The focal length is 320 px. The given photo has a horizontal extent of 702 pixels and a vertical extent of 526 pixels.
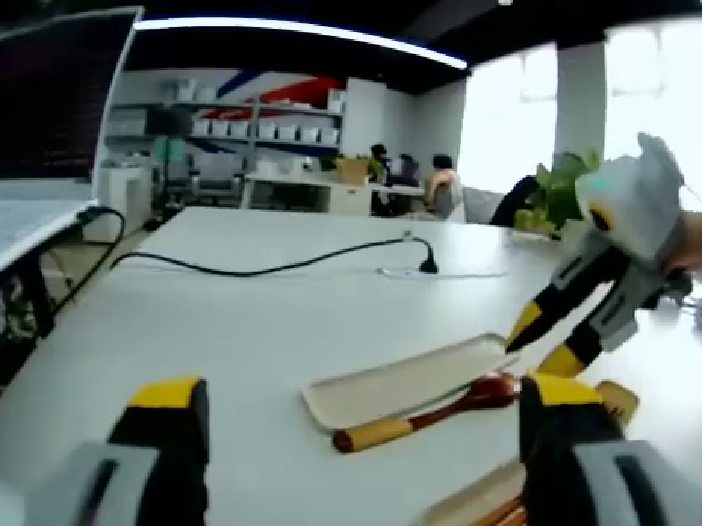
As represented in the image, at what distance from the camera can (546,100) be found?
8.137 feet

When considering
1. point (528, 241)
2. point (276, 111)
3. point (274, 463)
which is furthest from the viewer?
point (276, 111)

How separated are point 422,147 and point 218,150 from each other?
331.1 centimetres

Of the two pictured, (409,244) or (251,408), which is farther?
(409,244)

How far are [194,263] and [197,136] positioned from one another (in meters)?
4.76

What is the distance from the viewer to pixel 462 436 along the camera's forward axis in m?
0.20

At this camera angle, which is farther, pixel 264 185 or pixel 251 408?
pixel 264 185

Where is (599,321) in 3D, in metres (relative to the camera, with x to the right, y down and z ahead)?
(0.177, 0.046, 0.173)

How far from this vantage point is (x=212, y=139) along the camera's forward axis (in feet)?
14.23

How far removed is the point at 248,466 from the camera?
15.6 centimetres

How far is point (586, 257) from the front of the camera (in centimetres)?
20.5

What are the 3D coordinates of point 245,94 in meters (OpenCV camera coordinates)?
(-1.720, -2.658, 4.339)

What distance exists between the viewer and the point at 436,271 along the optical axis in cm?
56.8

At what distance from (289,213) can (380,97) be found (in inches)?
182.88

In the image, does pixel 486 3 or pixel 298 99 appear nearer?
pixel 486 3

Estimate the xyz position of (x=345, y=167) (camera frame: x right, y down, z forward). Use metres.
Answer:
(-0.056, -0.922, 2.945)

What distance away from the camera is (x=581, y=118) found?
206.8 cm

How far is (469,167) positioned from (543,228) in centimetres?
310.2

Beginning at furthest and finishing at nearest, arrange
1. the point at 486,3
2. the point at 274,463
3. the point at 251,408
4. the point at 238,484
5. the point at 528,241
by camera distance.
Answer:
the point at 486,3 > the point at 528,241 > the point at 251,408 > the point at 274,463 > the point at 238,484

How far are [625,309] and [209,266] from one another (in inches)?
20.43

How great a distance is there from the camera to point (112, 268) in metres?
0.39

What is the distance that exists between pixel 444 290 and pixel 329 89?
5.13m

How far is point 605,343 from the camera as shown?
0.17 metres
